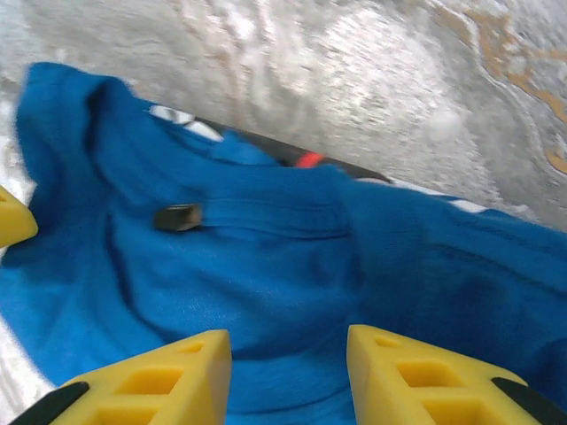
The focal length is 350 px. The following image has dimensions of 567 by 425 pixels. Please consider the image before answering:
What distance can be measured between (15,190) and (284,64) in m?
0.258

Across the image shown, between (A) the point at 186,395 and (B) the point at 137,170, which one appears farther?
(B) the point at 137,170

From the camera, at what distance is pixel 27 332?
0.156 m

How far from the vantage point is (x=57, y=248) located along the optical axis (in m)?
0.161

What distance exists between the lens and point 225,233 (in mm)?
126

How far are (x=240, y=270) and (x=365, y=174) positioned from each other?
6.1cm

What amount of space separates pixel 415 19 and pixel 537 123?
0.192 feet

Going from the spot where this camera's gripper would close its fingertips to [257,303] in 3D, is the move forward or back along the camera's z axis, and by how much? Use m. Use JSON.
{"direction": "forward", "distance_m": 0.025}

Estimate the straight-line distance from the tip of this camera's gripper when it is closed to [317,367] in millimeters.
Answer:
22

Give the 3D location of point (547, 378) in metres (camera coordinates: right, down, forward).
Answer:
(0.068, 0.043, 0.089)

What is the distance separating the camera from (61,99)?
147mm

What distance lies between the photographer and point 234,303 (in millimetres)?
121

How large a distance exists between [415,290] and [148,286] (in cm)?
9.9

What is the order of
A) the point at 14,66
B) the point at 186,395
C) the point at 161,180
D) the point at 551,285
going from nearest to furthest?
the point at 186,395
the point at 551,285
the point at 161,180
the point at 14,66

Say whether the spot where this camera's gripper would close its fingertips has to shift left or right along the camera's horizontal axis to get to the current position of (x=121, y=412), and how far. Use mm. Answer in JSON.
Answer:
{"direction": "left", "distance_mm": 29}

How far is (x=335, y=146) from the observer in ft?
0.486

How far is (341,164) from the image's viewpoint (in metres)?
0.144

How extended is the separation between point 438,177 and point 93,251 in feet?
0.486

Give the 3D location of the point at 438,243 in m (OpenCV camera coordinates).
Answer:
(0.044, 0.009, 0.099)

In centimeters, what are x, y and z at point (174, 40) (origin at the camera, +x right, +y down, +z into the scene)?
(-6.1, -9.6, 19.2)

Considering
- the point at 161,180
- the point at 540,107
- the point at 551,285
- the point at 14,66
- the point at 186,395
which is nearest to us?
the point at 186,395

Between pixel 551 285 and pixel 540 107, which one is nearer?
pixel 551 285

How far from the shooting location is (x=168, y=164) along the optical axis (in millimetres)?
143

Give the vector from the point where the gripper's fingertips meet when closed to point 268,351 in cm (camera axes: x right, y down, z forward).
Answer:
(-0.6, 1.0, 2.1)

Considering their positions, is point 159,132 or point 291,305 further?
point 159,132

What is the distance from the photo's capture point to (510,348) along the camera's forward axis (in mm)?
92

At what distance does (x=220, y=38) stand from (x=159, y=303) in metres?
0.133
